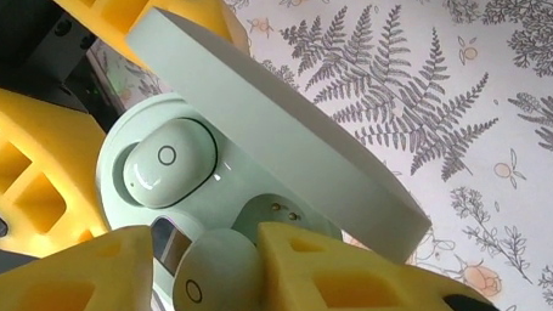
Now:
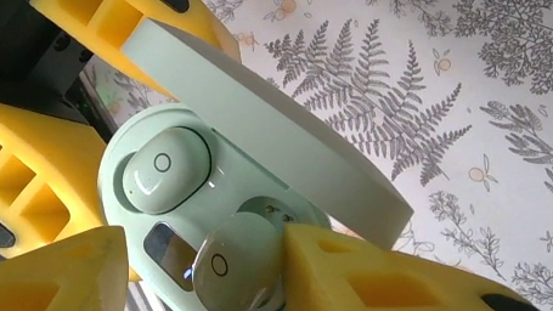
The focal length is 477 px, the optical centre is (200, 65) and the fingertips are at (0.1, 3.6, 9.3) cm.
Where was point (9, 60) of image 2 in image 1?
[7, 42]
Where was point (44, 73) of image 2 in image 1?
[43, 58]
